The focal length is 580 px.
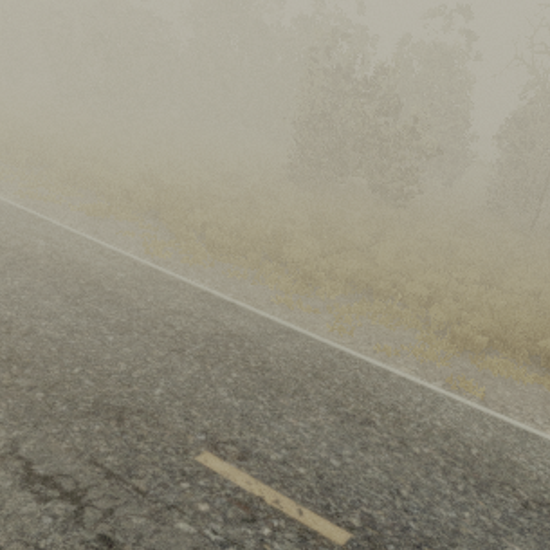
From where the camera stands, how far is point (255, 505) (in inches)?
186

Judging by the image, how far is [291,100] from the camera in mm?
30298

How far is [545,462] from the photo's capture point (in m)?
6.12

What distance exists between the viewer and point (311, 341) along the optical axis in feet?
27.9

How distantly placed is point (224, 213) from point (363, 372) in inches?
340

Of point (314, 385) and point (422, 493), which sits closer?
point (422, 493)

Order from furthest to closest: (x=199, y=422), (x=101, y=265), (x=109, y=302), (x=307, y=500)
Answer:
1. (x=101, y=265)
2. (x=109, y=302)
3. (x=199, y=422)
4. (x=307, y=500)

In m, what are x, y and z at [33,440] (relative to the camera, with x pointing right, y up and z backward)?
(-2.15, -1.51, -5.23)

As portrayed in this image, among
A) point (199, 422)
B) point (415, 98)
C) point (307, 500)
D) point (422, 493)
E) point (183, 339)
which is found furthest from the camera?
point (415, 98)

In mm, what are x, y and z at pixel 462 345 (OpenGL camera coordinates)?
(3258, -1226, -9679)

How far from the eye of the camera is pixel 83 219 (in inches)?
524

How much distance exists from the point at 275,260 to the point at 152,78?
2059 centimetres

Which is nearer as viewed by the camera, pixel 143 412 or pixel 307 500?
pixel 307 500

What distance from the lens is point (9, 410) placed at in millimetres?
5635

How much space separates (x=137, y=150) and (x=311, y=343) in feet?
48.9

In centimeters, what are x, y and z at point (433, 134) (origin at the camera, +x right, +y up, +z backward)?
(661, 559, -2466)

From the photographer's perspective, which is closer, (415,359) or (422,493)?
(422,493)

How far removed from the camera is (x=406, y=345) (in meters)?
9.39

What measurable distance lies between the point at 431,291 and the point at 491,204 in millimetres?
12169

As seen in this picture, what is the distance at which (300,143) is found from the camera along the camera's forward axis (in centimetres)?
2036

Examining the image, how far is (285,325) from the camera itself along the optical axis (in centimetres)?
898

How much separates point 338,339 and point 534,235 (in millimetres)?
13387

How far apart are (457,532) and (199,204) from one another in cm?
1211
